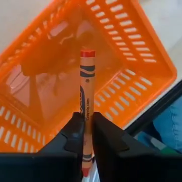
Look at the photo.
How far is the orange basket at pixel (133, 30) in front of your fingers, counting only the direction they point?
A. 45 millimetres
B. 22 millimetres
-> A.
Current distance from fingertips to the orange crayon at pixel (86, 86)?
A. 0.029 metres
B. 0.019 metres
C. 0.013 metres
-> A.
